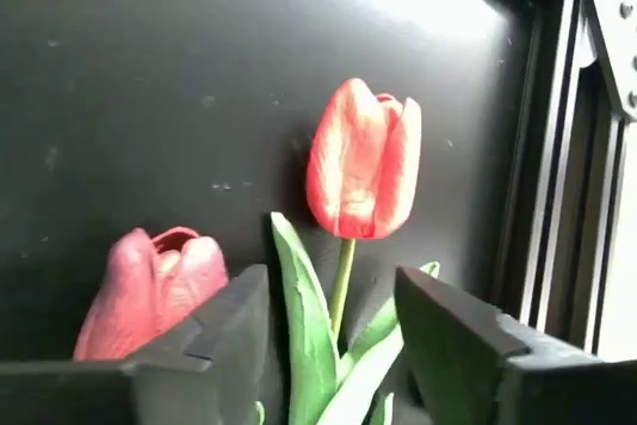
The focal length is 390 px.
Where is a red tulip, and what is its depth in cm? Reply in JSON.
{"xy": [365, 149], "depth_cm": 11.5}
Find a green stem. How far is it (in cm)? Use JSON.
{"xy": [345, 258], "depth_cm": 13.3}
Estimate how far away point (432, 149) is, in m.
0.163
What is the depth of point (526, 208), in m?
0.178
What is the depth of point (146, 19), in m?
0.109
